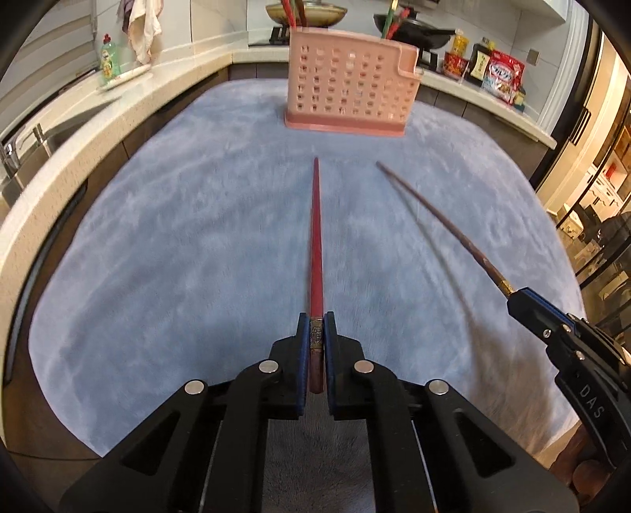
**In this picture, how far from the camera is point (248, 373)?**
7.3 cm

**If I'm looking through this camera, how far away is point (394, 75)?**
24.4 cm

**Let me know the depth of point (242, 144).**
27.0 cm

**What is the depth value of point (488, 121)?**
62.6 cm

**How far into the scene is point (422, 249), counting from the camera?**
20.7 cm

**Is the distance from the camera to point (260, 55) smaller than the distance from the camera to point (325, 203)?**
No

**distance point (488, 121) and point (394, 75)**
70.9 cm

